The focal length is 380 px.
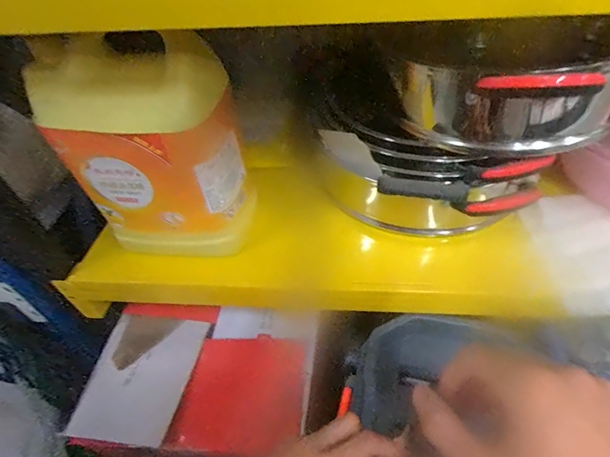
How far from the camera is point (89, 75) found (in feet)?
1.221

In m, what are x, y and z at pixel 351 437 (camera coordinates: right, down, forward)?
(0.039, 0.176, 0.320)

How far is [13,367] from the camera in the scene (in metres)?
0.574

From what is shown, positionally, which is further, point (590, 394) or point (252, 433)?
point (252, 433)

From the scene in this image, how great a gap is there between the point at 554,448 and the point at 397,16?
26.5 cm

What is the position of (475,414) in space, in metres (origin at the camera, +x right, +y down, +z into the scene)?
(0.092, 0.100, 0.202)

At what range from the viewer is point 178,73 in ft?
1.320

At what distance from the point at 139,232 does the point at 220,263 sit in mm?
116

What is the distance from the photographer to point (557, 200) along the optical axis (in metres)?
0.524

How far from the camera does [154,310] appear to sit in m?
0.604

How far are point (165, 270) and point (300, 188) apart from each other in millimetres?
226

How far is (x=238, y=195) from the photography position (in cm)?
48.4

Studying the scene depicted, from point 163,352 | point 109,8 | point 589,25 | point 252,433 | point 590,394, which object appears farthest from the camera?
point 163,352

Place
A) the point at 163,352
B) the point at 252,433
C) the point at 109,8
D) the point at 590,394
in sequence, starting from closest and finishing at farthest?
the point at 590,394
the point at 109,8
the point at 252,433
the point at 163,352

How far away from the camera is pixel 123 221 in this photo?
0.486 meters

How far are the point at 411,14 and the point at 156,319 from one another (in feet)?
1.782

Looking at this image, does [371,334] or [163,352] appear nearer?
[371,334]

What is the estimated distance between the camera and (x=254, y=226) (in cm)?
55.6

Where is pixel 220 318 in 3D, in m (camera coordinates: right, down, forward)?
(-0.131, 0.141, 0.609)

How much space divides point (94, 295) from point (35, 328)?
17.0cm

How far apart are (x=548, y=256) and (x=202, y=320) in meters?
0.504

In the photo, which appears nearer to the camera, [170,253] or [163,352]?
[170,253]

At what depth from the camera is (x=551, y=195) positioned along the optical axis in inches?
20.93
